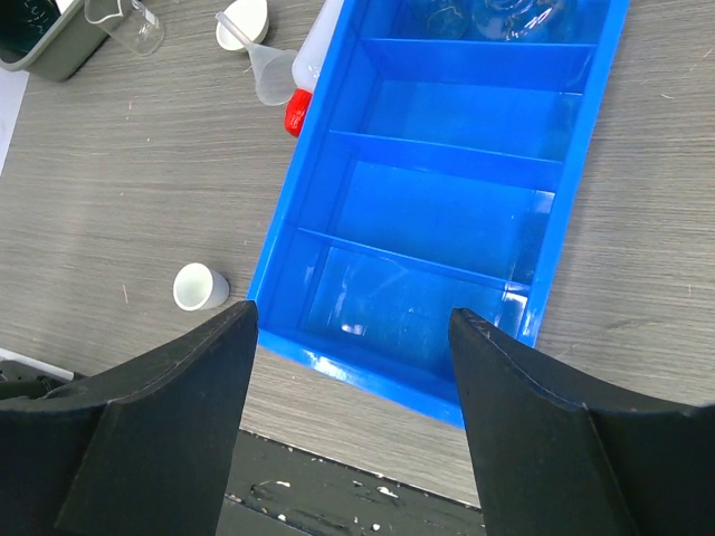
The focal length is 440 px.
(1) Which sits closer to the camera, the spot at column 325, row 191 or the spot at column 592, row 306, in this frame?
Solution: the spot at column 592, row 306
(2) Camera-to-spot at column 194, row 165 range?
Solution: 487 mm
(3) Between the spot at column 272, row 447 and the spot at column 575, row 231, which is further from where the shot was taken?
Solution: the spot at column 272, row 447
